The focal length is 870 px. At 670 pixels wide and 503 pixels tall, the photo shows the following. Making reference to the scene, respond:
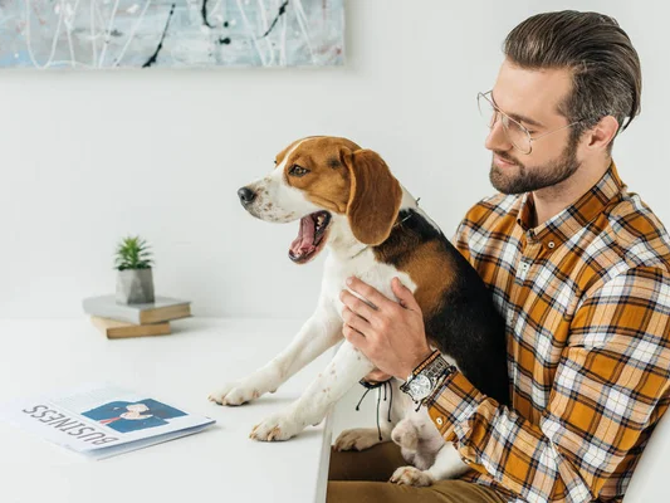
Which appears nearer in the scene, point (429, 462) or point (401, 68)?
point (429, 462)

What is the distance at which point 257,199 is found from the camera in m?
1.42

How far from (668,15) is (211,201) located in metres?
1.19

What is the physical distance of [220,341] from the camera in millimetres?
1980

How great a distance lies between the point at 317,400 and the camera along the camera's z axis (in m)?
1.36

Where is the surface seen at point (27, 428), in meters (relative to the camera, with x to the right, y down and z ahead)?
(-0.49, 0.28, 1.36)

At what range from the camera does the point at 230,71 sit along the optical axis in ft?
6.99

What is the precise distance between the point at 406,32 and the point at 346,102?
0.73ft

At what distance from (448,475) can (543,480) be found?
0.28 meters

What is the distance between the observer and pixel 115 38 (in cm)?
209

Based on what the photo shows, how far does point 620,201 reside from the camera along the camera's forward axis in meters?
1.39

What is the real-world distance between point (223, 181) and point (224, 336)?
0.41 m

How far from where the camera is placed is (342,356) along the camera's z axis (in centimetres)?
141

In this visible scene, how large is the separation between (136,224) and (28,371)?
1.94ft

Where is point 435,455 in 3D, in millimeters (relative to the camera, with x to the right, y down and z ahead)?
(182, 369, 1572)

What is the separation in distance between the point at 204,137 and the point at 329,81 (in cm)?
34

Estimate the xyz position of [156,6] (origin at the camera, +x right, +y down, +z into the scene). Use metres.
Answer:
(-0.43, -0.58, 2.07)

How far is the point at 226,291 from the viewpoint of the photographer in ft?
7.35

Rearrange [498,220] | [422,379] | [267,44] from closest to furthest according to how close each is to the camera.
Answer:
1. [422,379]
2. [498,220]
3. [267,44]

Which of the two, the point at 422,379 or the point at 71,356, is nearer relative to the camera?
the point at 422,379

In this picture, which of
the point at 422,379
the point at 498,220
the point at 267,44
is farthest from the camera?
the point at 267,44

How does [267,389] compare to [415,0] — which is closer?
[267,389]

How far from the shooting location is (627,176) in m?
2.14
